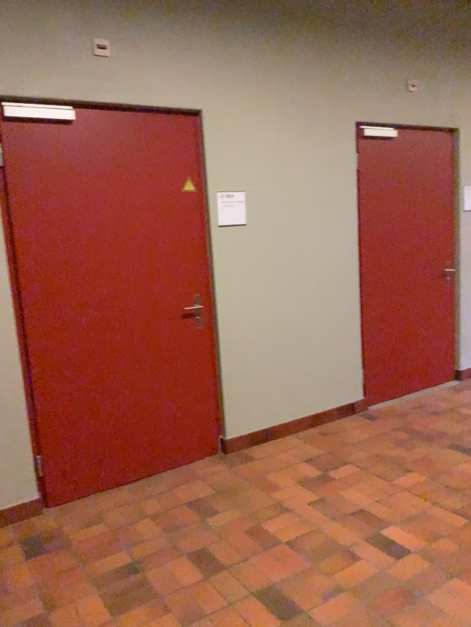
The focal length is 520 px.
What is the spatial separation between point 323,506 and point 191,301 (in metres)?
1.42

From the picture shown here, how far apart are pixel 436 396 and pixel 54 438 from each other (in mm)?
2957

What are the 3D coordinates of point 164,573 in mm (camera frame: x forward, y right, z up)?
(2242, -302, -1149)

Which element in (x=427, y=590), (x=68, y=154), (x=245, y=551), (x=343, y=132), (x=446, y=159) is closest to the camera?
(x=427, y=590)

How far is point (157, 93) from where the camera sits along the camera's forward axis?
2.99 metres

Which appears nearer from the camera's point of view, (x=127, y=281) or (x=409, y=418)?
(x=127, y=281)

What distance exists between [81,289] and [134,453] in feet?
3.43

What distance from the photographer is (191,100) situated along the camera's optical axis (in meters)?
3.11

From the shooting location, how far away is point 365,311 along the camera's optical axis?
4074 millimetres

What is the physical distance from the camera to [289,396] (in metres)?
3.71

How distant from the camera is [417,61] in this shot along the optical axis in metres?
4.11

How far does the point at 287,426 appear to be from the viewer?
3729 mm

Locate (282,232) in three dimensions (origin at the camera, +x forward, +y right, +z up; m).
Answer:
(3.56, 0.33, 0.51)

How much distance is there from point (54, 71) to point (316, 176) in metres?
1.84

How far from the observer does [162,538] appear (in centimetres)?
249

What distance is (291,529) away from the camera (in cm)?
250

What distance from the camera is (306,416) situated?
3834 millimetres

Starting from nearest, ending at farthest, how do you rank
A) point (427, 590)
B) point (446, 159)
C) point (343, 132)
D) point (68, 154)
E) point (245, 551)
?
point (427, 590)
point (245, 551)
point (68, 154)
point (343, 132)
point (446, 159)

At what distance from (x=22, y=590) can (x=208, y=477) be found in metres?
1.17

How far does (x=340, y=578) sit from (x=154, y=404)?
58.8 inches

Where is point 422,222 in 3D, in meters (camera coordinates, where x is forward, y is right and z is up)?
(4.37, 1.57, 0.70)

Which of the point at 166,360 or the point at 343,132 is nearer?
the point at 166,360

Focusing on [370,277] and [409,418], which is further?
[370,277]
